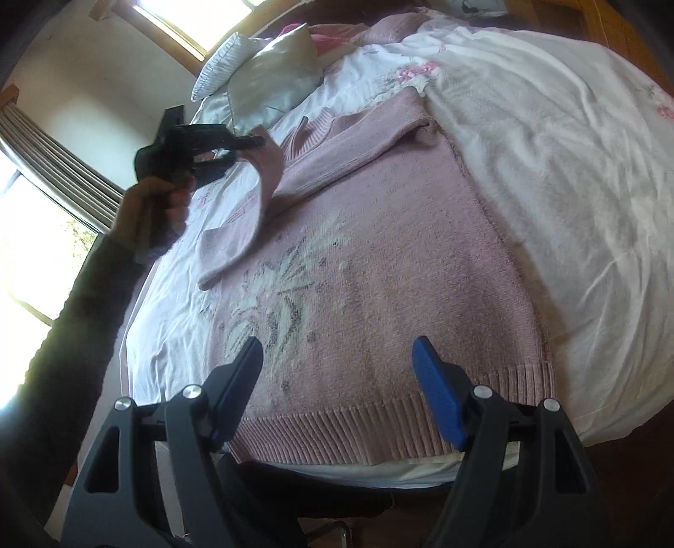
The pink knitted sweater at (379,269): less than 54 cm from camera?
Yes.
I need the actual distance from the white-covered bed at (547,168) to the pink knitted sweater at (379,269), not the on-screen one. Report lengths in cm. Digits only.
21.2
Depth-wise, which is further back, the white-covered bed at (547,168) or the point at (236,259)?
point at (236,259)
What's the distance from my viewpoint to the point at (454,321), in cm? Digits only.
18.8
